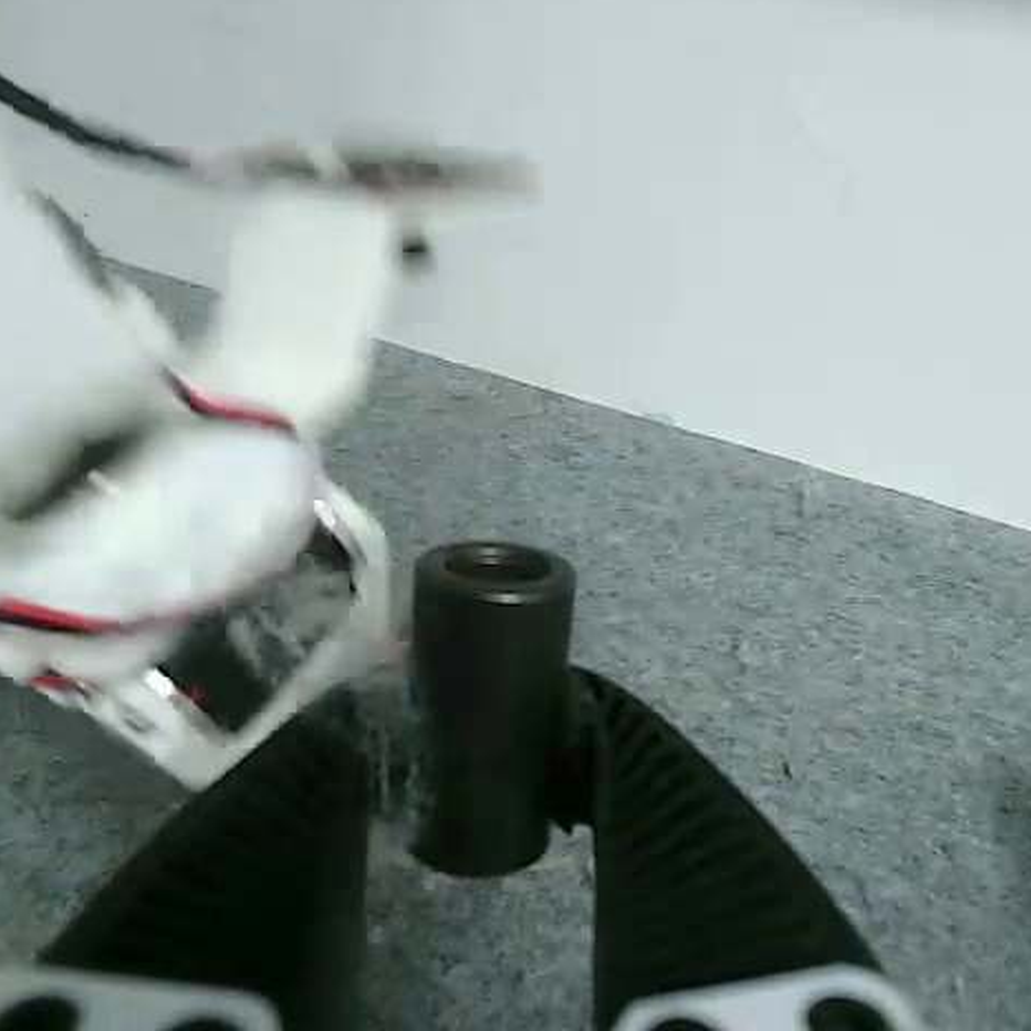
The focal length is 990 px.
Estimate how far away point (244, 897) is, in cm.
8.6
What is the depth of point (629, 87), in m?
0.44
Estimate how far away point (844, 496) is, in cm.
44.9
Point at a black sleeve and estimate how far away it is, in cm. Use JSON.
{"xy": [490, 678], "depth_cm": 11.7}
